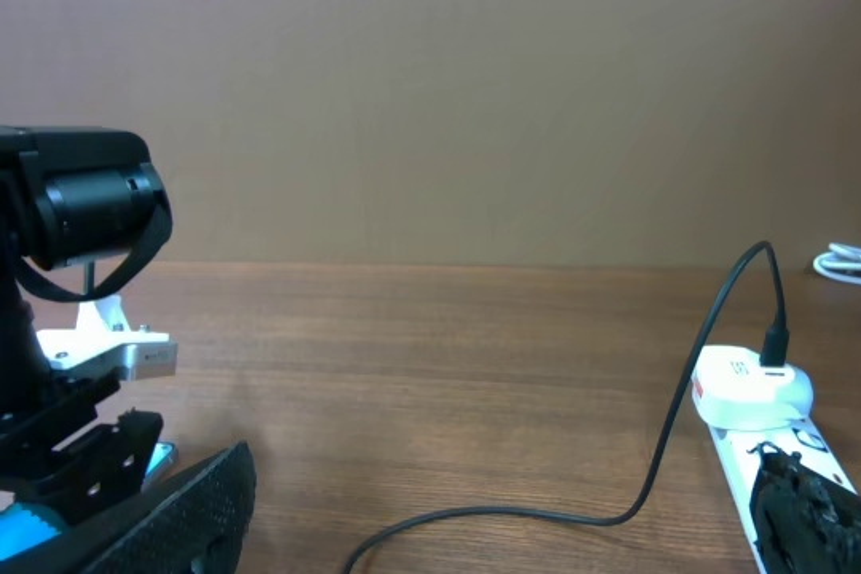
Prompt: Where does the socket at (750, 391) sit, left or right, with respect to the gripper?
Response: Right

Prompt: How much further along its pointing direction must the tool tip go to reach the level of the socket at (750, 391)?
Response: 7.8 in

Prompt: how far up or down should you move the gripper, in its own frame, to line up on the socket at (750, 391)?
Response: 4.9 in down

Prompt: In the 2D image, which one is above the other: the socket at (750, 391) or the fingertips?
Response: The socket at (750, 391)

